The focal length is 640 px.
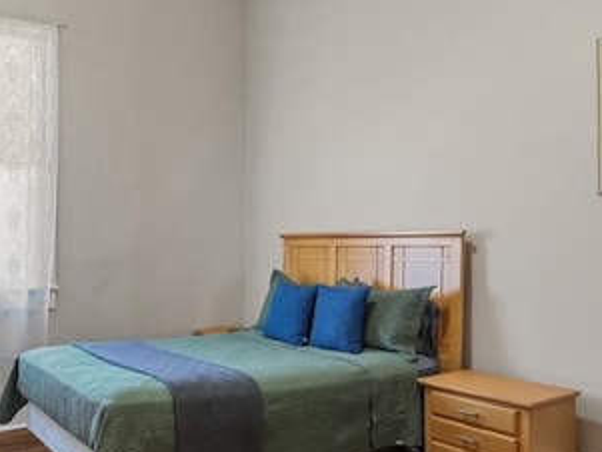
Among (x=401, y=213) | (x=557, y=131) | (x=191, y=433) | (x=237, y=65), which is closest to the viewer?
(x=191, y=433)

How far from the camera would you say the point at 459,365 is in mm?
3748

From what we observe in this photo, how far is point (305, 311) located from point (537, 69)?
71.2 inches

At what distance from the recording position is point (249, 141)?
5361 millimetres

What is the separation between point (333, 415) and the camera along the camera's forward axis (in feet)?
10.2

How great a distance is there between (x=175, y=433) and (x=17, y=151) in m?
2.37

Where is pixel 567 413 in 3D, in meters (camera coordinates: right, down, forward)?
(1.19, 0.86, 3.16)

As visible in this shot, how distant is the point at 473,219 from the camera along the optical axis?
3.78 metres

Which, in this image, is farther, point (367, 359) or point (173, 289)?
point (173, 289)

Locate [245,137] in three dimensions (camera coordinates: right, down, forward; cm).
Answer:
(-49, -75, 538)

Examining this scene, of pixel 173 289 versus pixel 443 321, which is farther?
pixel 173 289

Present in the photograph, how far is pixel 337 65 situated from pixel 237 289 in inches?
76.8

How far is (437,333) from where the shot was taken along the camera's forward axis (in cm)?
382

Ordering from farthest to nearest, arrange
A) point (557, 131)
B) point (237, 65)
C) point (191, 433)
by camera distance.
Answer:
1. point (237, 65)
2. point (557, 131)
3. point (191, 433)

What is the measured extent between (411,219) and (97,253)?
2176 millimetres

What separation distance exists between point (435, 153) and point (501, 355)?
1.21 meters

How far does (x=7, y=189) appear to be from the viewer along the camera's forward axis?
13.0 ft

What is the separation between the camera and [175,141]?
16.2 feet

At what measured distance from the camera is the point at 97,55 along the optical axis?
14.7ft

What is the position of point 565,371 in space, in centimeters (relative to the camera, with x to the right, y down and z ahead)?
(126, 72, 338)

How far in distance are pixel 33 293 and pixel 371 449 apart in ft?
7.86

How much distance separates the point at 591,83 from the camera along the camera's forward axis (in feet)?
10.9

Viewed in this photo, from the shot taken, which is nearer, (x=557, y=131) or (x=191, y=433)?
(x=191, y=433)
